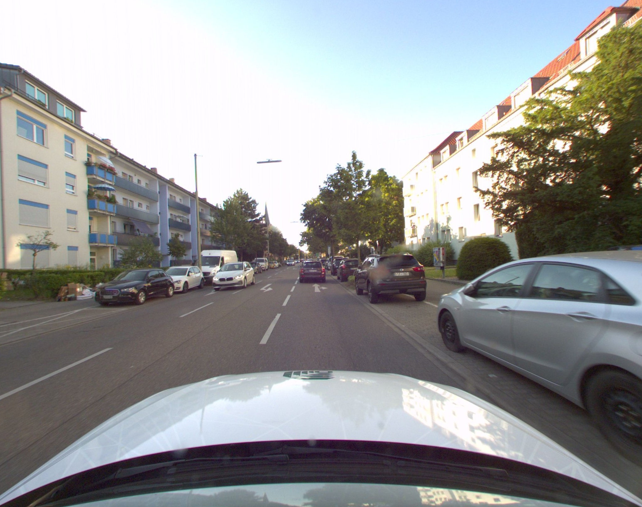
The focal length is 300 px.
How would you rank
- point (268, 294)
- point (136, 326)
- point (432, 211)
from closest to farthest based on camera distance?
1. point (136, 326)
2. point (268, 294)
3. point (432, 211)

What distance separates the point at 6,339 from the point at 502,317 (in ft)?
31.5

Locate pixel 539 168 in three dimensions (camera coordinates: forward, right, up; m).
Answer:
(9.46, 6.48, 2.50)

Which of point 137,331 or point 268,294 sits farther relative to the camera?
point 268,294

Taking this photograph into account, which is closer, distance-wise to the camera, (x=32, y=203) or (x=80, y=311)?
(x=80, y=311)

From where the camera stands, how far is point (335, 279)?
22.2 metres

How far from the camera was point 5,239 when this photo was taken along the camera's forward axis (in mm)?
17369

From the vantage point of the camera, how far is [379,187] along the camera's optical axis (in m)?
16.3

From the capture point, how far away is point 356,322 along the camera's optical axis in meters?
7.07

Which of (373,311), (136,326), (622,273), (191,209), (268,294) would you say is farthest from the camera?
(191,209)

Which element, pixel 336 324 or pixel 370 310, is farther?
pixel 370 310

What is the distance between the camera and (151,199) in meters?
35.2

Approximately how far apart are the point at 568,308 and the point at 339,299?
8.60 meters

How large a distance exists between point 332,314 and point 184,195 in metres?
44.8

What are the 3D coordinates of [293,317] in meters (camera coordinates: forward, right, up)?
(7.79, -0.73, -1.64)

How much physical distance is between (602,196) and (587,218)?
2.00 m

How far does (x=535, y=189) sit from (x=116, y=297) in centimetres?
1546

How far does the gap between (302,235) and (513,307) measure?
7478 centimetres

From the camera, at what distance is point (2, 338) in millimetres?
6323

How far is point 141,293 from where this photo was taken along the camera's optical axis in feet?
38.6

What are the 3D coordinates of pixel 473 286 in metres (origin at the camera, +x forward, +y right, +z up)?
(4.39, 2.12, -0.46)

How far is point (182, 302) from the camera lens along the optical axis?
11971mm

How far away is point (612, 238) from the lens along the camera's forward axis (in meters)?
9.96
